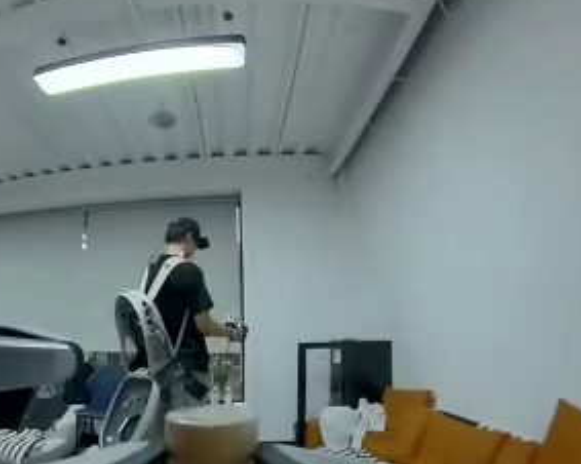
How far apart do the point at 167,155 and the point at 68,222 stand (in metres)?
1.49

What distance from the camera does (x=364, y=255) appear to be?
3.06 m

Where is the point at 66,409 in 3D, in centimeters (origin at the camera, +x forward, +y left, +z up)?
(228.0, 225.7, -181.2)

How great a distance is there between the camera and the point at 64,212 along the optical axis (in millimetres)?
3156

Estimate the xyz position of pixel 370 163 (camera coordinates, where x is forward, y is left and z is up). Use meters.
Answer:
(2.954, -0.737, 0.631)

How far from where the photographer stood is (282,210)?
3430 mm

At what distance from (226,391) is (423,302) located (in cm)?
216.1

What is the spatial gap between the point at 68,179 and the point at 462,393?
415.3 centimetres

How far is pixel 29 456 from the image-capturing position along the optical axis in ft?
4.81

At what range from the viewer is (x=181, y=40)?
155.8 cm

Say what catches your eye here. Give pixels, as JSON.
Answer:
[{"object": "backpack", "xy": [134, 323]}]

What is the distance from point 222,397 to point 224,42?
3.12 meters

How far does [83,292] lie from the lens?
2928 mm

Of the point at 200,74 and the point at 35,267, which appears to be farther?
the point at 35,267

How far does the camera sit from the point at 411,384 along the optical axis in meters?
2.05

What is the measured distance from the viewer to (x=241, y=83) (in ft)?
7.94

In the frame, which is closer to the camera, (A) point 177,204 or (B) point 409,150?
(B) point 409,150

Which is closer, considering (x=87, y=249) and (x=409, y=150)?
(x=409, y=150)
